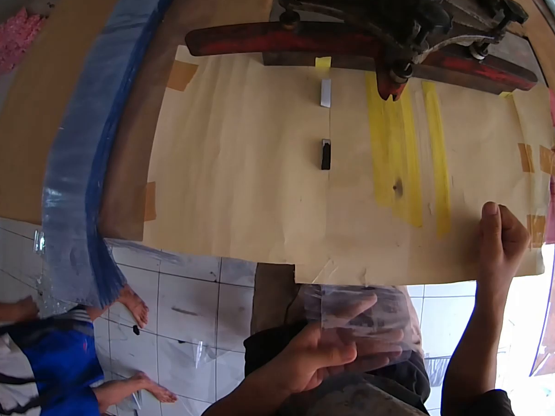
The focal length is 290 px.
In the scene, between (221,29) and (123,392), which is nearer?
(221,29)

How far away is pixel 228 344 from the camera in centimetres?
123.1

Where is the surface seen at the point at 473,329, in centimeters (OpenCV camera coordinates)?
(25.4, 16.5, 28.7)

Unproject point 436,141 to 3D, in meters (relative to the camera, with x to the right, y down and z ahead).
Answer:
(0.201, -0.087, 0.318)

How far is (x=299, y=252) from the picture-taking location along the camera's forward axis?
0.301 metres

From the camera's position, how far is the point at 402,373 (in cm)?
39.5

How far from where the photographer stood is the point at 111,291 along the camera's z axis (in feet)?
1.187

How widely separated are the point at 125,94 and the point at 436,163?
17.31 inches

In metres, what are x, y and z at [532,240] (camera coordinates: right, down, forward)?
(0.366, 0.048, 0.288)

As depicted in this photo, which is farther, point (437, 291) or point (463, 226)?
point (437, 291)

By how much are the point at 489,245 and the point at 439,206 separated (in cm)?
8.4

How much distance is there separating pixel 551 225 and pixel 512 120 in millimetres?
180

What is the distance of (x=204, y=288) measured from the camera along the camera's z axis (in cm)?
128.0

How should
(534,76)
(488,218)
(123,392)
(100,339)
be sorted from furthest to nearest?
(100,339) → (123,392) → (534,76) → (488,218)

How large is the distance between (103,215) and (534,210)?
2.025 feet

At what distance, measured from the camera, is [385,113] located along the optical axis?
327mm

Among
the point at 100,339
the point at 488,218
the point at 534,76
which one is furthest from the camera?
the point at 100,339

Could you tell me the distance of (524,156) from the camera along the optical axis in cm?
30.6

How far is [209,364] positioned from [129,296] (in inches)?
20.99

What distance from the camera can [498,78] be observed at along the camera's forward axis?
277mm

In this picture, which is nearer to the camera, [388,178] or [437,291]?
[388,178]

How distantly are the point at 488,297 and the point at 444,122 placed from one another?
0.234 meters

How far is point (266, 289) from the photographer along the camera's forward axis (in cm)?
58.9
